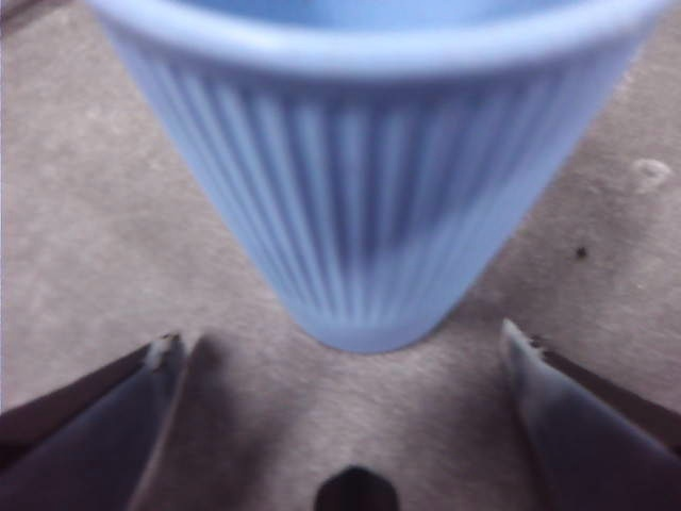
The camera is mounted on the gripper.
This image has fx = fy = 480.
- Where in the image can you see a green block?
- I'd need a view that shows the green block, and this one doesn't.
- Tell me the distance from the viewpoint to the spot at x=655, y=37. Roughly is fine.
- 8 inches
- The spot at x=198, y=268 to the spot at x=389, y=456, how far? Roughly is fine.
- 3 inches
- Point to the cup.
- x=372, y=192
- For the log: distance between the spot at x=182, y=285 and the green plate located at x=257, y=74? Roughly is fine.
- There isn't a green plate in this view.
